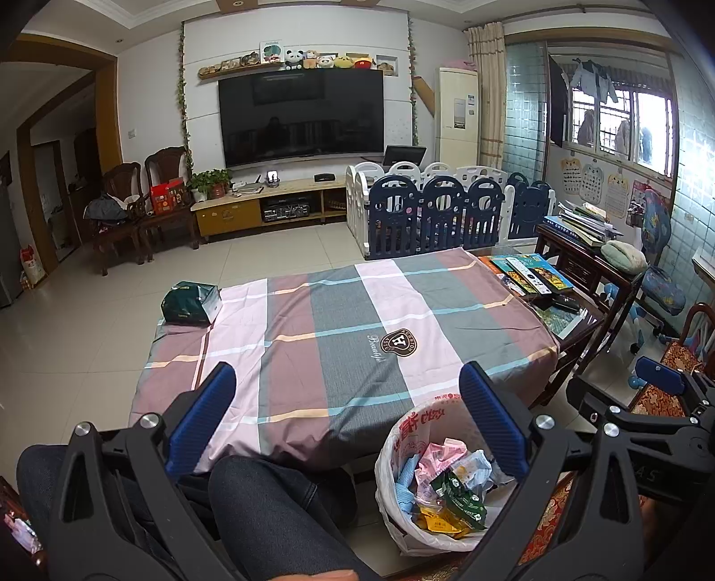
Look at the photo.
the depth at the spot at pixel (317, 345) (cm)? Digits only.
57.4

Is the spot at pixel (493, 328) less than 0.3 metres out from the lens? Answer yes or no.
No

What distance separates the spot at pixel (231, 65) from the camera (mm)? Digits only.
1814

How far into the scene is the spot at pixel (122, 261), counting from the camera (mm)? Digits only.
2258

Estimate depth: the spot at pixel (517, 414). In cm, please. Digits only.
7.7

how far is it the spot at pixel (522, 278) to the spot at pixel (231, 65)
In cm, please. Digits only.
287.2

